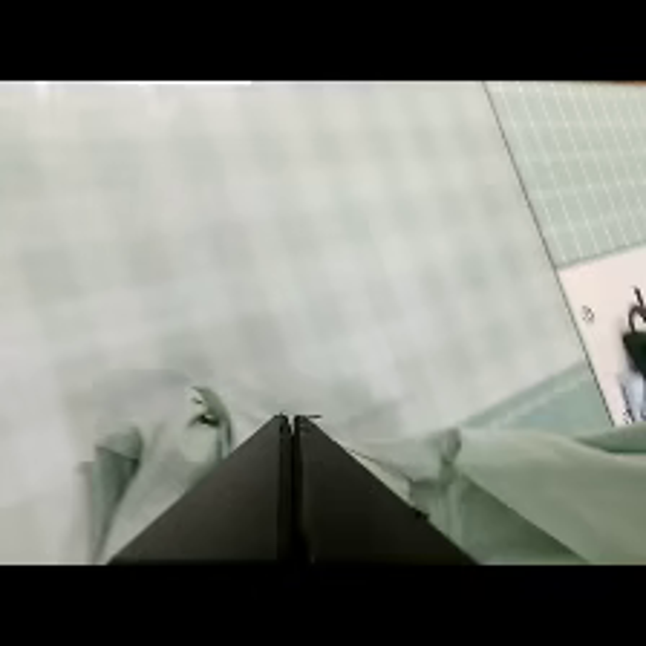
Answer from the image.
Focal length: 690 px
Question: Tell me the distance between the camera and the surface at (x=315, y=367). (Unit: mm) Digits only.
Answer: 583

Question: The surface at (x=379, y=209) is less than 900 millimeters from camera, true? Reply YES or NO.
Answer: YES

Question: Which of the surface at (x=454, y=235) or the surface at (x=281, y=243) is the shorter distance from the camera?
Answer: surface at (x=281, y=243)

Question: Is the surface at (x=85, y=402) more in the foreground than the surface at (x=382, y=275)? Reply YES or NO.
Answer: YES

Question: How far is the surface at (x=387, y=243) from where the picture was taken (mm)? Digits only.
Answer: 675

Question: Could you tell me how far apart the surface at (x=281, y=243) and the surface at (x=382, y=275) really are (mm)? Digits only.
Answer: 117

